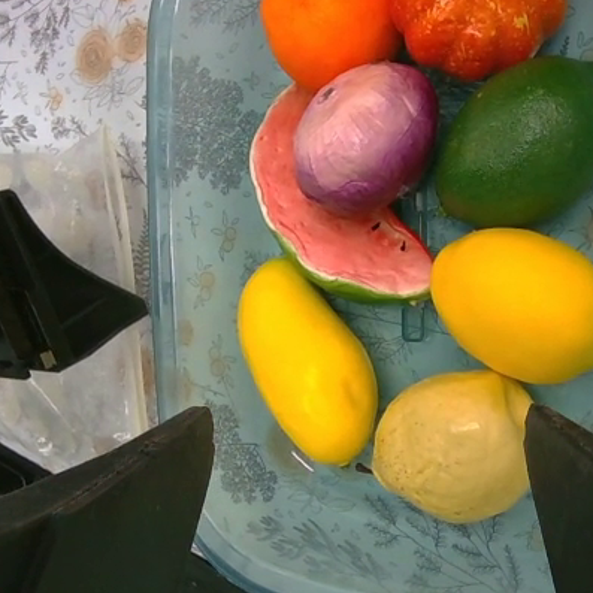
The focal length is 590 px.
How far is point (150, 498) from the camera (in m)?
0.107
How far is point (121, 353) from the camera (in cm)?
44.4
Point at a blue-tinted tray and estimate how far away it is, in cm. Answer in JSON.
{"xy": [315, 541], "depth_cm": 37.9}
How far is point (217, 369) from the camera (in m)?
0.405
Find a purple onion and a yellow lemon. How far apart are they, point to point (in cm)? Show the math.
Purple onion: at (365, 135), depth ~ 25.3 cm
Yellow lemon: at (520, 299), depth ~ 24.5 cm
Difference in the image plane ~ 9.7 cm
Depth difference = 25.3 - 24.5 = 0.8 cm
Straight-line distance = sqrt(difference in the image plane**2 + depth difference**2) = sqrt(9.7**2 + 0.8**2) = 9.7 cm
